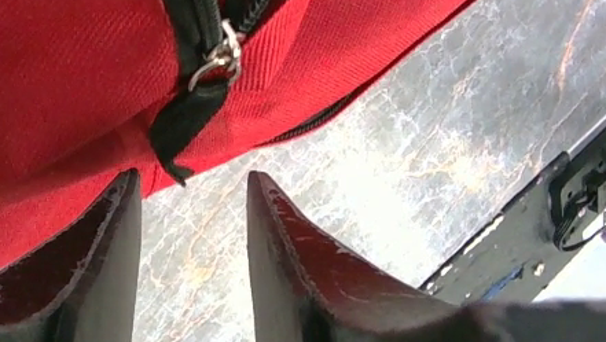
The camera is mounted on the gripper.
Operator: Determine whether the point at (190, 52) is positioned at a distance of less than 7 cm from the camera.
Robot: No.
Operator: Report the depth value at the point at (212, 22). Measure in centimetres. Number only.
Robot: 10.7
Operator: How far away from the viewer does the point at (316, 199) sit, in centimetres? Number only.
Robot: 32.9
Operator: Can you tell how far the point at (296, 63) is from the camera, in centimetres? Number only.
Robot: 16.1
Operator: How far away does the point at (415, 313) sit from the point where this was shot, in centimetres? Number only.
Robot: 7.0
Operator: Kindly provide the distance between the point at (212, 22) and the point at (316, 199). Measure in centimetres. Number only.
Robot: 22.7
